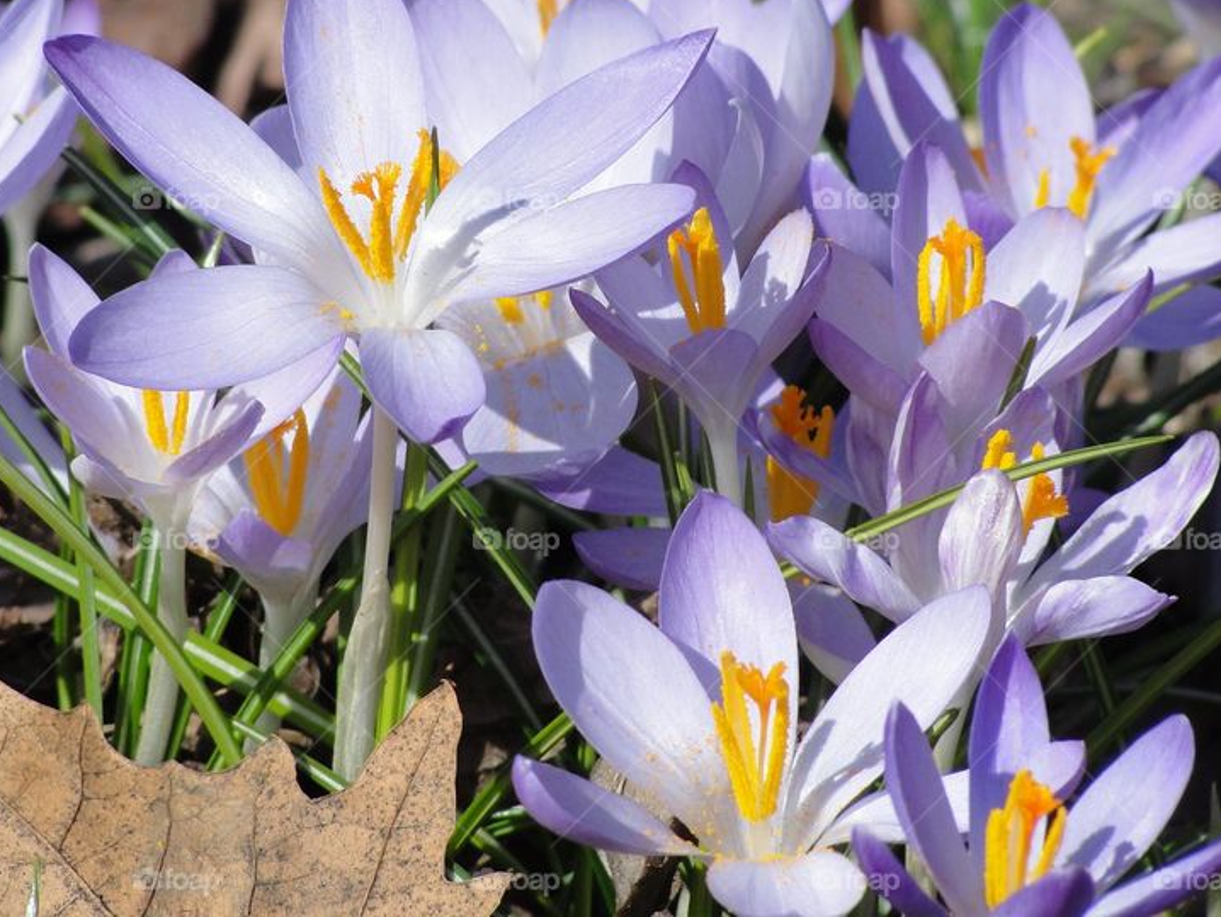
<question>From the camera, how far is the yellow stigma near (749,739), in mm? Roughly is fine.</question>
<answer>238</answer>
<question>Could you estimate how much farther the spot at pixel (893,113) is from the camera than the spot at pixel (169,412), in mm? Roughly is fine.</question>
<answer>44</answer>
<question>distance camera the flower stem near (369,611)
Use mm. Roughly is fine.</question>
<answer>249</answer>
<question>Please report the distance between the lens and the spot at pixel (301,495). Use mm. Roughly is fine.</question>
<answer>262</answer>
<question>How far does the spot at pixel (742,674) lie from the point of view of this shot, in mm? Roughly is fine.</question>
<answer>241</answer>
<question>How far apart, point to point, are the spot at pixel (742,674) and the yellow stigma near (749,739), in mm? Roughly is fine.</question>
<answer>6</answer>
<question>what is distance between the spot at pixel (169,412) and the flower stem near (369,611)
Use mm. Roughly is fine.</question>
<answer>29</answer>
